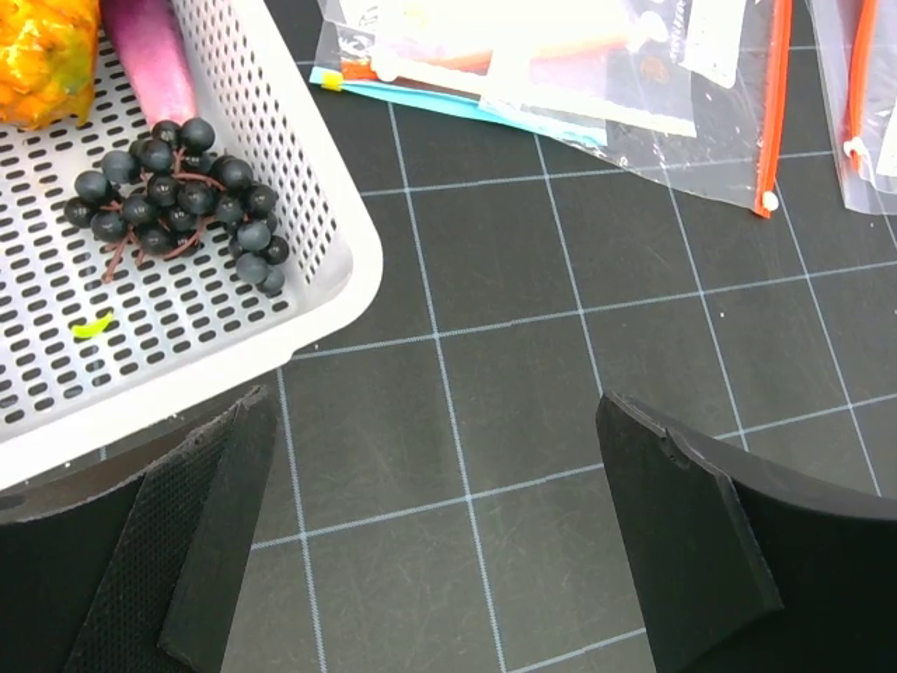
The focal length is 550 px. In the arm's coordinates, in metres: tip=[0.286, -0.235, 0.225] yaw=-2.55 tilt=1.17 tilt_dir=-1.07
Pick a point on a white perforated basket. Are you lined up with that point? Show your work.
White perforated basket: at (344, 267)
Where the gripper would land if lowered vertically: (371, 459)
Offset right in the image ≈ -0.025 m
Offset up in the image ≈ 0.090 m
Image right, in the arm's axes = (cos(yaw), sin(yaw)) = (cos(-2.55), sin(-2.55)) = (-0.830, -0.558)
Image up, in the arm's axes = (-sin(yaw), cos(yaw)) = (0.558, -0.830)
Move = offset right × image right + offset up × image up = -0.025 × (-0.830, -0.558) + 0.090 × (0.558, -0.830) = (0.071, -0.061) m
Goal = tip + move = (0.286, -0.235) + (0.071, -0.061) = (0.357, -0.296) m
Length of the move = √(0.071² + (-0.061)²) = 0.094 m
Lined up (within 0.02 m)? 0.094 ≥ 0.02, so no
